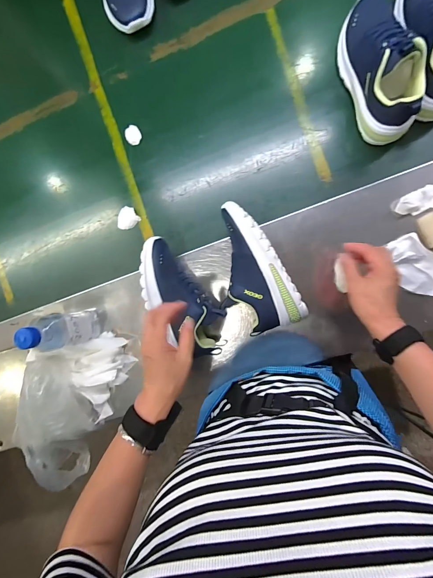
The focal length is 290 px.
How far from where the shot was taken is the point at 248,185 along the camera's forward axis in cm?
53.9

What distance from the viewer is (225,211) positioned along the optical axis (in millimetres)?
460

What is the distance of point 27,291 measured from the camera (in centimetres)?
62.3

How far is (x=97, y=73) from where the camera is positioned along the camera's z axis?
1.834 ft

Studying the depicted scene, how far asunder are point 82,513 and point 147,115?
0.630 metres

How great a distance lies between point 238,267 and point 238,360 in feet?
0.663

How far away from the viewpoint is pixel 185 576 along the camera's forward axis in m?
0.184

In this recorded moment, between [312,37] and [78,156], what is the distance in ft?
2.138

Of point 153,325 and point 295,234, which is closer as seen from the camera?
point 153,325

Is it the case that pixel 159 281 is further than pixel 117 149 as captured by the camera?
No

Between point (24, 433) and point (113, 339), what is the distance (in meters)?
0.251

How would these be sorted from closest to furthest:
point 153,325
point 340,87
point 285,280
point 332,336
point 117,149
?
point 153,325 → point 285,280 → point 340,87 → point 117,149 → point 332,336

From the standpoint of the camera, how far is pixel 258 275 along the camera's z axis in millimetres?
449

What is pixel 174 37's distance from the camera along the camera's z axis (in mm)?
530

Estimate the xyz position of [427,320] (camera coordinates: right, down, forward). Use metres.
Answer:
(0.354, 0.052, 0.484)

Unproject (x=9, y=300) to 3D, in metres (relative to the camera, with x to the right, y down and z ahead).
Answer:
(-0.446, 0.024, 0.613)

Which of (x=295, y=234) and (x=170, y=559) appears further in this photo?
(x=295, y=234)

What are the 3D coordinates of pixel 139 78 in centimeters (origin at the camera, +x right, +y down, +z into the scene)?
(-14.6, -40.0, 54.7)

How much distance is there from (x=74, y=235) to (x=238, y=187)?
35.0 centimetres

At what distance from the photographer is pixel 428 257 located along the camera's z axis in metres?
0.471

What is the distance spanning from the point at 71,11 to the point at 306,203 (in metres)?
0.584

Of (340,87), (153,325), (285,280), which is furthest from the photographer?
(340,87)

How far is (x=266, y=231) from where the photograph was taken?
0.506 m
